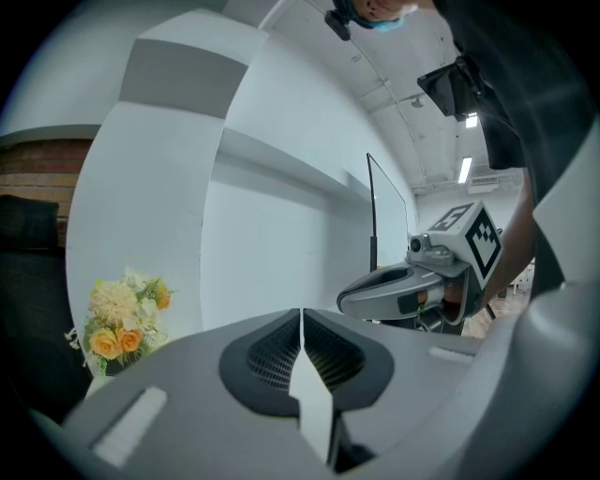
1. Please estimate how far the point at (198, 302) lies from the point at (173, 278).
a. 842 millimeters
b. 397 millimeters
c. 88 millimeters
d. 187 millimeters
c
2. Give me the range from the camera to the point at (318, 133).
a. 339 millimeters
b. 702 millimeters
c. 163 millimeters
b
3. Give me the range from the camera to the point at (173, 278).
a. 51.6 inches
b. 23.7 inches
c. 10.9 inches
c
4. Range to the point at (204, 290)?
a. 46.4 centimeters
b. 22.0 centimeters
a
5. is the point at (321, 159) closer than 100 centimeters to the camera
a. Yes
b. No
a
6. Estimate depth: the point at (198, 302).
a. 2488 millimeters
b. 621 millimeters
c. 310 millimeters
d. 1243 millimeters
c
